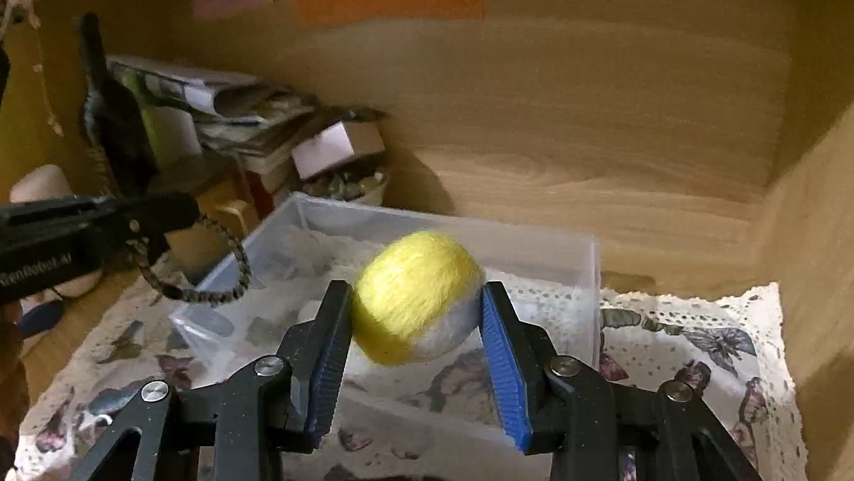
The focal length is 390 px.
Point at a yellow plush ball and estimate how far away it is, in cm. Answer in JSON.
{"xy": [415, 305], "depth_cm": 10.7}
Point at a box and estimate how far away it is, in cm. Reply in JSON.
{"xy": [341, 143], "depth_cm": 36.4}
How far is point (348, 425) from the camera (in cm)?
22.2
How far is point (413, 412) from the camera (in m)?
0.16
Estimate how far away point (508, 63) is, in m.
0.34
